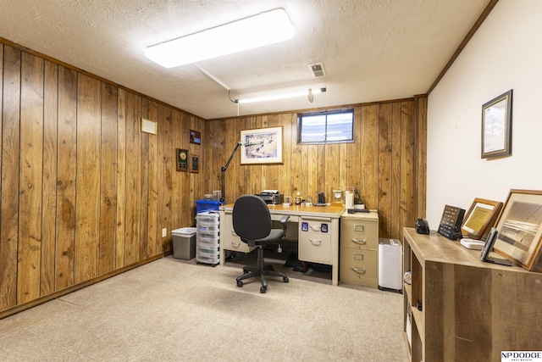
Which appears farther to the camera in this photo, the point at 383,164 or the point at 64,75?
the point at 383,164

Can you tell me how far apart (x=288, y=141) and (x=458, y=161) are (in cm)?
233

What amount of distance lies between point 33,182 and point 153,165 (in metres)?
1.34

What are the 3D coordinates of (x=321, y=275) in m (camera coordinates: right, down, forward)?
(0.64, 1.20, 2.85)

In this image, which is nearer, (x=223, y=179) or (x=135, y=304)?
(x=135, y=304)

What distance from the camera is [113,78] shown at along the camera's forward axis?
2604 millimetres

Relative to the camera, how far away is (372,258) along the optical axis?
254 cm

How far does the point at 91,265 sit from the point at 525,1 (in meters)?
4.04

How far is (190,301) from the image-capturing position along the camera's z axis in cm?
221

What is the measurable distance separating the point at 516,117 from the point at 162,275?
11.4ft

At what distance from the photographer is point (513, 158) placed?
3.97 ft

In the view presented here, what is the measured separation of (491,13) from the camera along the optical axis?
1.42m

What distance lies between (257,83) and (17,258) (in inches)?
113

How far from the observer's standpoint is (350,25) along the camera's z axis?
1.69 metres

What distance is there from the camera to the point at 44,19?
163 centimetres

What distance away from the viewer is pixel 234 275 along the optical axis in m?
2.85

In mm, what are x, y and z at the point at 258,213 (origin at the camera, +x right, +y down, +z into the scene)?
(-130, 340, 2359)

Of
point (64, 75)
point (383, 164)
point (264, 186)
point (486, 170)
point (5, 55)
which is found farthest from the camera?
point (264, 186)

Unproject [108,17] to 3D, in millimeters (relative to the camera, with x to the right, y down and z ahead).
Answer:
(-1164, -1173, 1602)

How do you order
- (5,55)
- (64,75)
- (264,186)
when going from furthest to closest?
(264,186) → (64,75) → (5,55)

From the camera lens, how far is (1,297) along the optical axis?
1852 mm

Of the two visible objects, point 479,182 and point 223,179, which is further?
point 223,179

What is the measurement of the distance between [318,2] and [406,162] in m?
2.52
